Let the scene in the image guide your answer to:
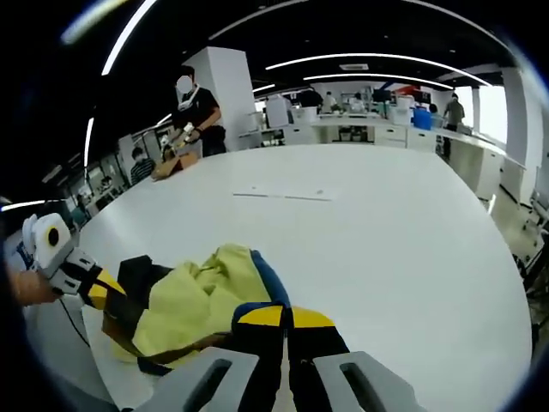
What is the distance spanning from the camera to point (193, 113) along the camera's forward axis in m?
1.224

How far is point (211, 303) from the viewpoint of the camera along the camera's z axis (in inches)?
7.09

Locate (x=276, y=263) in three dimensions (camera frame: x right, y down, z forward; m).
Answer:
(-0.009, 0.064, 0.276)

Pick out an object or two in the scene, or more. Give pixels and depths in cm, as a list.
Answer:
- garment (197, 300): 17.7 cm

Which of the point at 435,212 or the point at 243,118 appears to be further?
the point at 243,118

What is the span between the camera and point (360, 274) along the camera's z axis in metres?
0.228

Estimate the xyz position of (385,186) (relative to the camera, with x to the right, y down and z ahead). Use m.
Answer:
(0.263, -0.090, 0.407)

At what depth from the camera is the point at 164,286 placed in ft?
0.598

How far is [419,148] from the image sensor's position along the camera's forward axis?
5.085 feet

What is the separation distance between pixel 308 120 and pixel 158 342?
2.505 metres

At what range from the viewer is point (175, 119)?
124.2cm

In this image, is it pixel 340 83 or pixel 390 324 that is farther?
pixel 340 83

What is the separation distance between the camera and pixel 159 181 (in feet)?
3.388

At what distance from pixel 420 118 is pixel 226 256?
8.164ft

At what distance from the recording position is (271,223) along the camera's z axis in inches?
14.49

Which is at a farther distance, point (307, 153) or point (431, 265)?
point (307, 153)

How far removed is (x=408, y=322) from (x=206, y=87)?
3.355m

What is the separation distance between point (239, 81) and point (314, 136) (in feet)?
6.247
